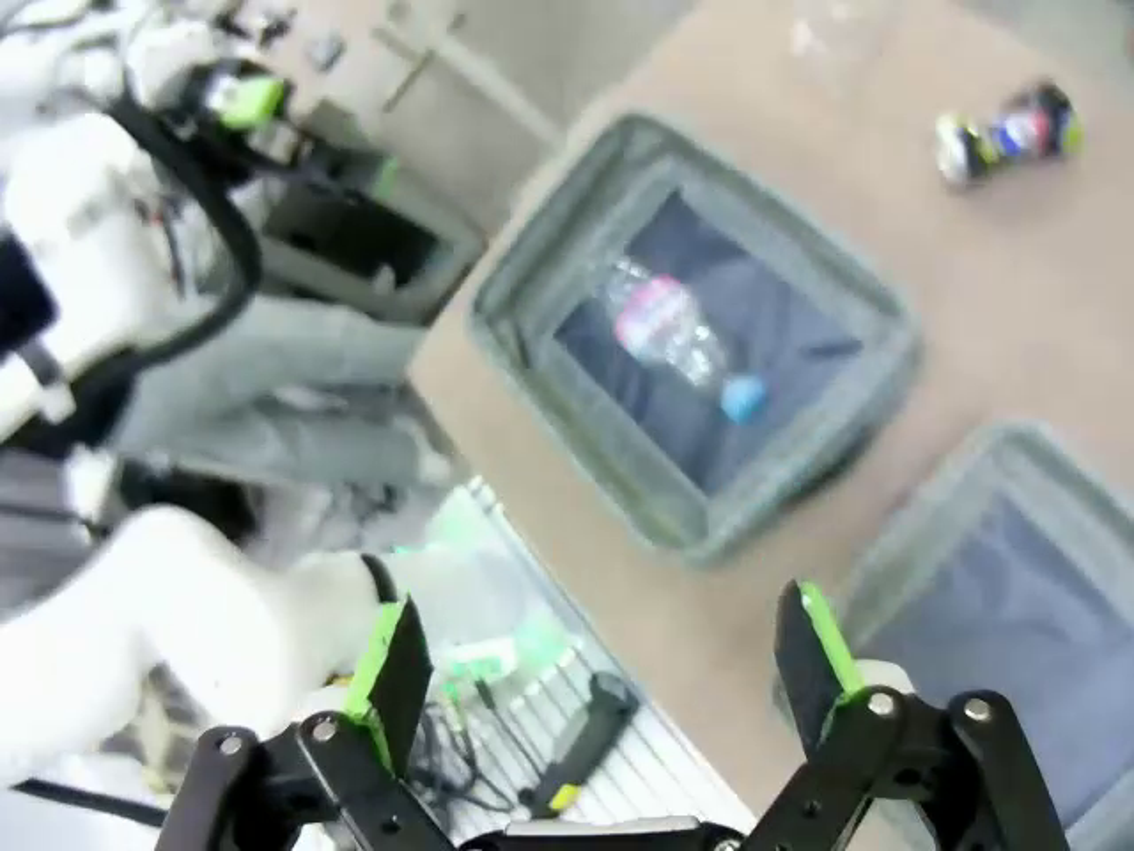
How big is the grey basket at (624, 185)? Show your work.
Actual size ≈ 22.3 cm
Edges: (574, 458), (800, 215)
Size in the image = √((800 − 574)² + (458 − 215)²) = 332 px
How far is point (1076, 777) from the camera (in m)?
0.275
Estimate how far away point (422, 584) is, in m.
0.607
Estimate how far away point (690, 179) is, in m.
0.490
